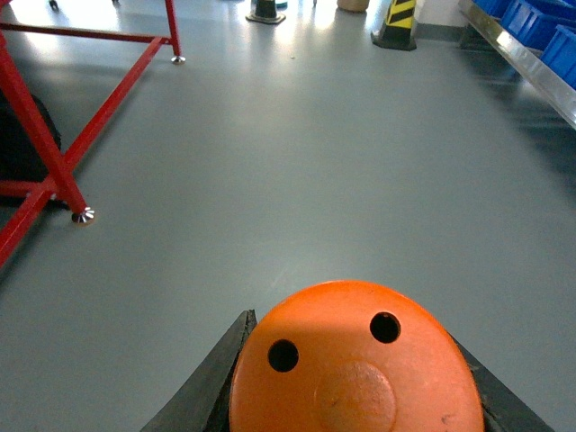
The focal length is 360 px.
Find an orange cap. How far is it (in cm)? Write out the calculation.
Location: (355, 369)
Endpoints: (239, 356), (463, 356)
Size in pixels = 463 - 239 = 224 px
Actual size ~ 4.2 cm
Depth = focal length * actual size / size in pixels = 360 * 4.2 / 224 = 6.8 cm
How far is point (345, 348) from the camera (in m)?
0.066
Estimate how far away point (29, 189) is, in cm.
123.7
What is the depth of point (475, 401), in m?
0.063
